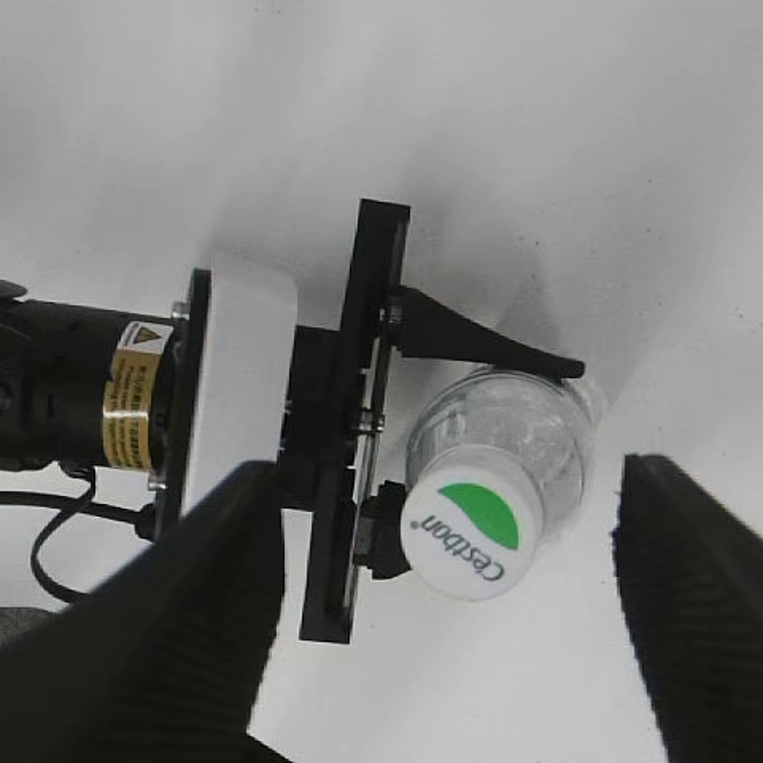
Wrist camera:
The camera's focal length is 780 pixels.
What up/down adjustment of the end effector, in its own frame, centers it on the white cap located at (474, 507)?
1.2 inches down

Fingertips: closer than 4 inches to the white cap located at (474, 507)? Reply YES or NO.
YES

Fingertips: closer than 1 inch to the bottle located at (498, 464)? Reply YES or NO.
NO

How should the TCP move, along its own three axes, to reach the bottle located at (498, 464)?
0.4 inches right, 1.0 inches down and 2.1 inches forward

